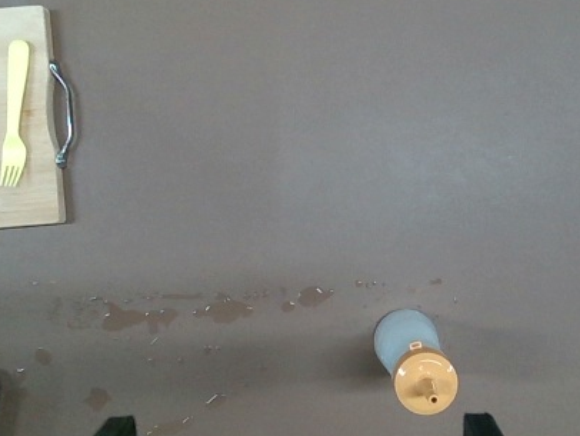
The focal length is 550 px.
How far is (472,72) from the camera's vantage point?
1.970 feet

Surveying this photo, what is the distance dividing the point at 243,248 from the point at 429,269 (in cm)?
20.9

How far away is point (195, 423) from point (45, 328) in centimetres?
20.1

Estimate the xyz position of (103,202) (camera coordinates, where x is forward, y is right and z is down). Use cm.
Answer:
(63.9, -20.7, -1.8)

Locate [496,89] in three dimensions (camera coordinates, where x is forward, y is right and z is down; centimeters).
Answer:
(59.8, 23.0, -14.3)

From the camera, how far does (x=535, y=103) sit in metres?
0.59

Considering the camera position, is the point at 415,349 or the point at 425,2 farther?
the point at 425,2

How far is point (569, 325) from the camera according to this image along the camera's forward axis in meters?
0.59

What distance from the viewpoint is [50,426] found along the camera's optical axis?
647 millimetres

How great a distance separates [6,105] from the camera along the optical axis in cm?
62.7

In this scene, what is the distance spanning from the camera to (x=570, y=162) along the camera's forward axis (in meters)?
0.59

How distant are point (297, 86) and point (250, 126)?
0.226ft

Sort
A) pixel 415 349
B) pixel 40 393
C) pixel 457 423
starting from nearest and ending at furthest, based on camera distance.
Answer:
pixel 415 349 < pixel 457 423 < pixel 40 393

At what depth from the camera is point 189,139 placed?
630mm

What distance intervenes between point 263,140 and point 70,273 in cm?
26.4

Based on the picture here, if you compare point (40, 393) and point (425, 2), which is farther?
point (40, 393)

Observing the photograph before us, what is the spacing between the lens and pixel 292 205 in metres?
0.62

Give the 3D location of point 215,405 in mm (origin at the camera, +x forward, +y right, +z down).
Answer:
(629, -83, 211)

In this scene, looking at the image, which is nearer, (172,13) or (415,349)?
(415,349)

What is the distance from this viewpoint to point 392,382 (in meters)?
0.61

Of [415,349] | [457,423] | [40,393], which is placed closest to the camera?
[415,349]

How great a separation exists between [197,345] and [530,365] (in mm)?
375

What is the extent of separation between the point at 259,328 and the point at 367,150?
0.23m
